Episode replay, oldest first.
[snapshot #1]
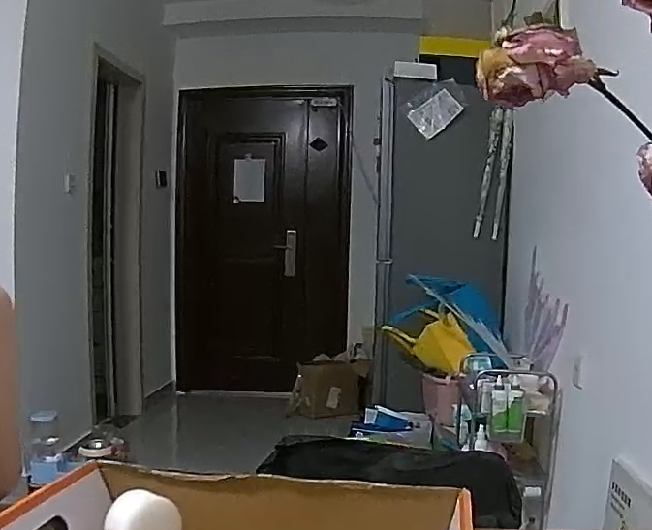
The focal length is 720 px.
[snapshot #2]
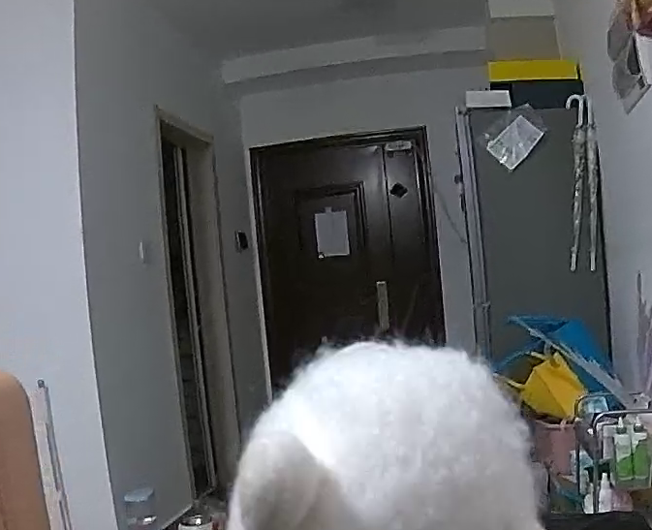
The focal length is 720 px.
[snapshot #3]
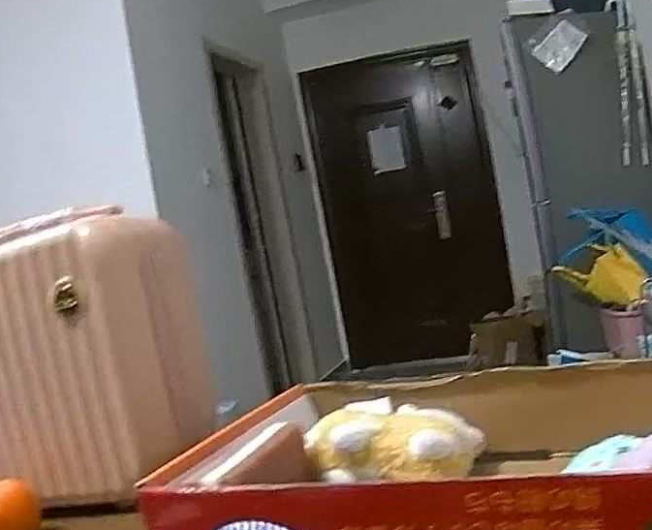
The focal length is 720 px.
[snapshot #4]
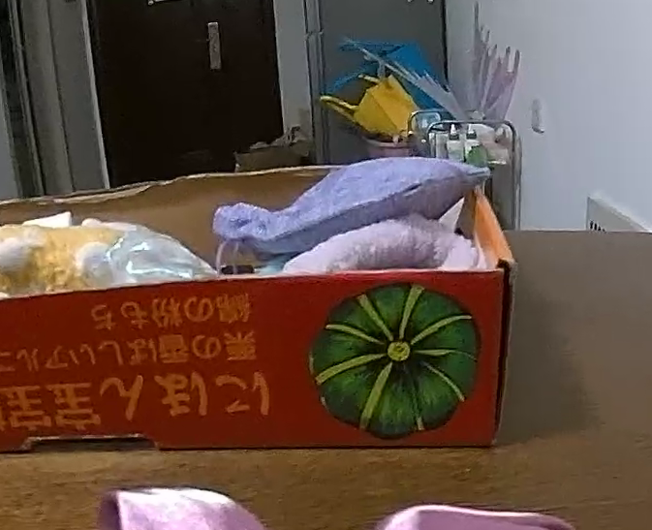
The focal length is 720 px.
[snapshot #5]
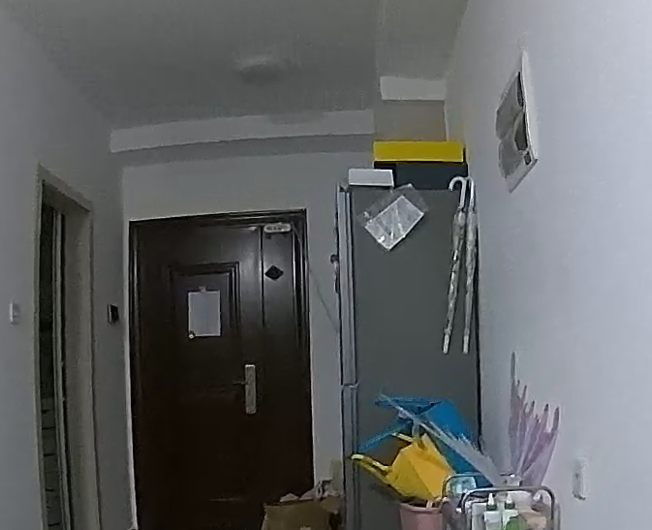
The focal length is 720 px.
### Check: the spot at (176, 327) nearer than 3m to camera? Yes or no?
no

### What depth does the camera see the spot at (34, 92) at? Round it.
3.3m

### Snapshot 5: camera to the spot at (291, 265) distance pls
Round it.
4.8m

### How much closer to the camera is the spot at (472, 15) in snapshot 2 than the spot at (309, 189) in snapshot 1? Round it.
0.7m

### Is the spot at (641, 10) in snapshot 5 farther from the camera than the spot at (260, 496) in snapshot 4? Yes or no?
yes

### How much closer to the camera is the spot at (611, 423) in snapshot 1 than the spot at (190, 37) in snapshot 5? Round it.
2.0m

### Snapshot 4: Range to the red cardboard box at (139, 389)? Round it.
0.3m

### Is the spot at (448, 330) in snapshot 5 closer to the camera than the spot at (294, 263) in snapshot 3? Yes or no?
yes

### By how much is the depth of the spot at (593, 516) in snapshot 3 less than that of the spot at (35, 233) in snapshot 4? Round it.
0.1m

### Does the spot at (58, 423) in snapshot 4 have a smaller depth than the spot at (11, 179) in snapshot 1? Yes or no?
yes

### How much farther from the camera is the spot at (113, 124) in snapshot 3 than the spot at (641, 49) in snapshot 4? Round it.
1.7m

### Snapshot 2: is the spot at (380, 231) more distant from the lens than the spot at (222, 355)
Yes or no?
yes

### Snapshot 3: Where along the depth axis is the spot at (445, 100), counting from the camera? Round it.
4.8m

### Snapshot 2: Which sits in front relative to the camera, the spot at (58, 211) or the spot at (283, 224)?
the spot at (58, 211)

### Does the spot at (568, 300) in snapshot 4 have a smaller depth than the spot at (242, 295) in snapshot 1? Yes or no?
yes

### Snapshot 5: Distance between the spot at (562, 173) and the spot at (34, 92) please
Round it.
2.6m

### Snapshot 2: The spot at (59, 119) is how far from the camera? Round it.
2.8m

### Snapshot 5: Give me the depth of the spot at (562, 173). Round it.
1.8m

